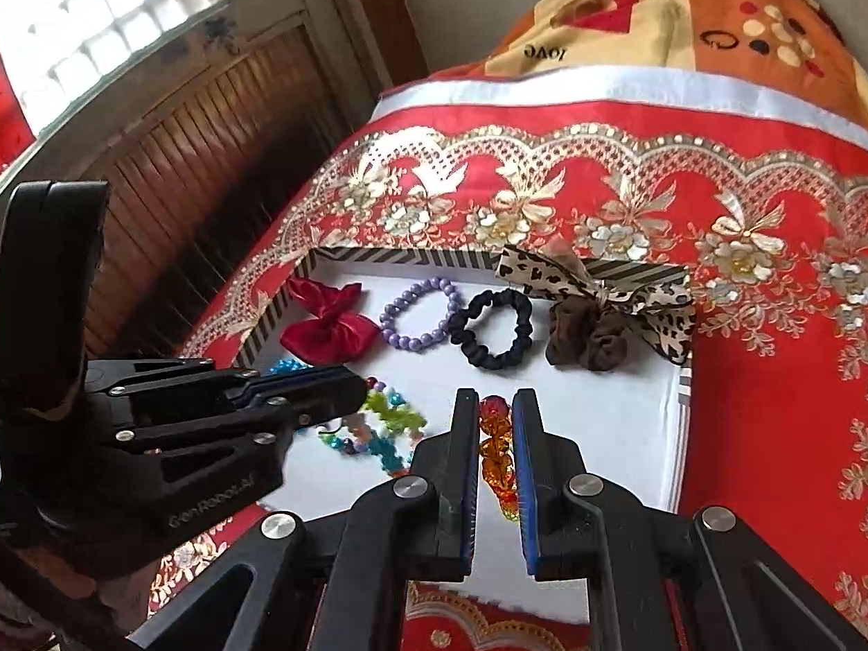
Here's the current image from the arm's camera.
Q1. With the gripper fingers opening to 2.7 cm, is the brown scrunchie too wide to fit between them? Reply YES or NO.
A1. YES

Q2. In the wrist camera's frame, what's the left/right, up/down and forward/back translation from the brown scrunchie at 584,333 to the leopard-print fabric bow at 657,310?
A2. Right: 3.9 cm, up: 1.5 cm, back: 2.7 cm

